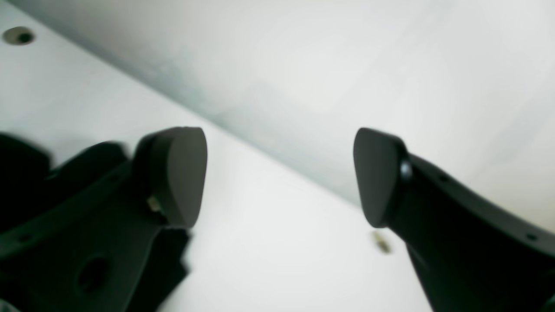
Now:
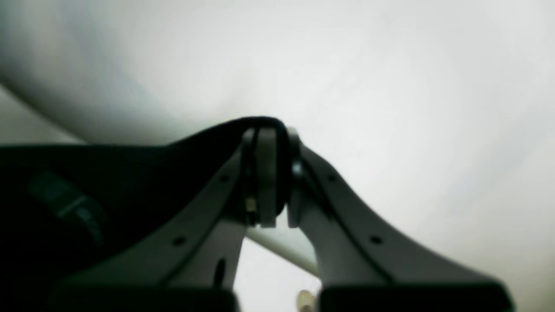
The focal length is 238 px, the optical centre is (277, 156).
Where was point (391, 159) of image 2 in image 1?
[457, 105]
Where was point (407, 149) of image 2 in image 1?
[473, 94]
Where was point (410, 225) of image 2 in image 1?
[465, 170]
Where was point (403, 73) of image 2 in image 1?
[479, 20]
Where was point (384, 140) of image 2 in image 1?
[453, 86]
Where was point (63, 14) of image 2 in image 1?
out of view
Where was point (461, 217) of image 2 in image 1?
[515, 160]
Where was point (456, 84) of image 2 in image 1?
[527, 30]
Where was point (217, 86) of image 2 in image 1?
[301, 38]
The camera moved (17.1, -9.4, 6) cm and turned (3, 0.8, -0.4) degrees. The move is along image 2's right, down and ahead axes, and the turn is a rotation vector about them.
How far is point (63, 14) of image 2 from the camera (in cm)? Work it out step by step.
Match in image 1: out of view, so can't triangulate
Depth ≈ 46.7 cm
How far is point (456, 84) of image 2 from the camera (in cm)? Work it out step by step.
Match in image 1: (527, 30)
Lens distortion: too large to triangulate
Depth ≈ 41.6 cm
